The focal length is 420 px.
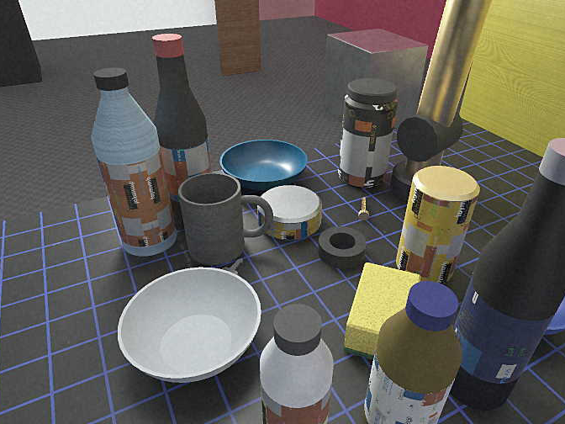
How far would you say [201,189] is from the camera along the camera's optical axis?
0.509 meters

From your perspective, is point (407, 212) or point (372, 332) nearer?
point (372, 332)

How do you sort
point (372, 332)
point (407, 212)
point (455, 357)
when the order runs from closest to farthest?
point (455, 357), point (372, 332), point (407, 212)

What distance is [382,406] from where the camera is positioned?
0.975ft

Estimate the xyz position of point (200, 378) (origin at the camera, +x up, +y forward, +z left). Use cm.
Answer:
(-13.6, 34.3, 6.7)

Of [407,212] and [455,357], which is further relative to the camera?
[407,212]

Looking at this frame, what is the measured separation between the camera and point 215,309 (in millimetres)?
431

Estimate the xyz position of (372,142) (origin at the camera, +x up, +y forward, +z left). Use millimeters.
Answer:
(97, 582, -127)

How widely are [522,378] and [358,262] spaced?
7.82 inches

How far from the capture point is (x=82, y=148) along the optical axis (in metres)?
2.233

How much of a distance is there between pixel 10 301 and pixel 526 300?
0.487 m

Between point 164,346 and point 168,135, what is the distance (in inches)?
9.02

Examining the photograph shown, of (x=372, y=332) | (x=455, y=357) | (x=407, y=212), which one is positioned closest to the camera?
(x=455, y=357)

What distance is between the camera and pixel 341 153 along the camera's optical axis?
62.4cm

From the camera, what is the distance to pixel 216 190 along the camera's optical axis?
51.5 cm

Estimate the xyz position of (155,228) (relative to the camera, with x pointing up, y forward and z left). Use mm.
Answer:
(-19, 495, 148)

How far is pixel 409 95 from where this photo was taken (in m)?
2.357

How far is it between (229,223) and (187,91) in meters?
0.155

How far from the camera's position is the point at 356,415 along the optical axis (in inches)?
13.68

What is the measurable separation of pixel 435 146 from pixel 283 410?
15.37 inches

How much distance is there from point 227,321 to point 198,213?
11.9 cm

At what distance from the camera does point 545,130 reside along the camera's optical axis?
72.1 centimetres
